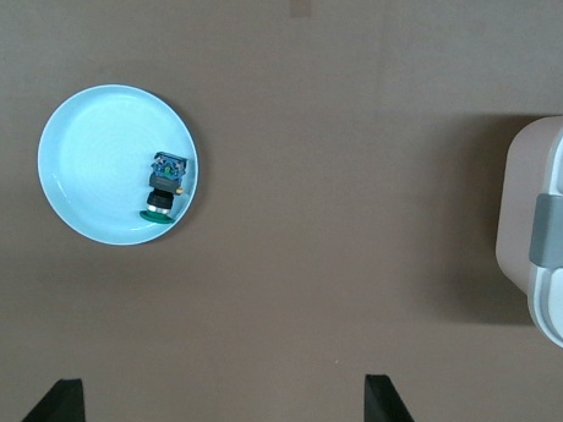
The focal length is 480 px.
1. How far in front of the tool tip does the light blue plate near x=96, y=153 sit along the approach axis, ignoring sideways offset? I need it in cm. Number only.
39.6
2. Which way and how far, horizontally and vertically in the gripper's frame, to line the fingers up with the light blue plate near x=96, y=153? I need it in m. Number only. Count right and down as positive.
(-0.178, -0.089)
